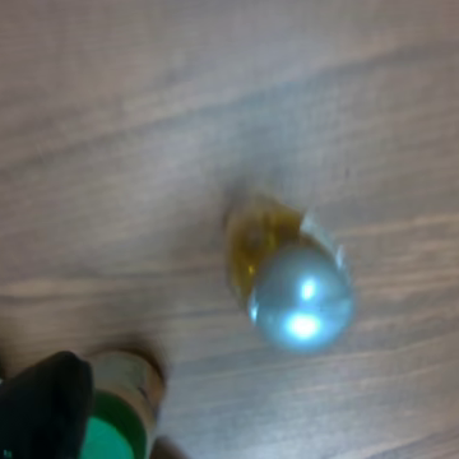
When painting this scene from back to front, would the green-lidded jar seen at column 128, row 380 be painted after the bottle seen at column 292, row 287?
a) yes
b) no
b

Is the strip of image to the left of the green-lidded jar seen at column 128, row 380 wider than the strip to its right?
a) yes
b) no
b

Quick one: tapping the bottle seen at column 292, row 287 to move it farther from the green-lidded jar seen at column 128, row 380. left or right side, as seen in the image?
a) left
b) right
a

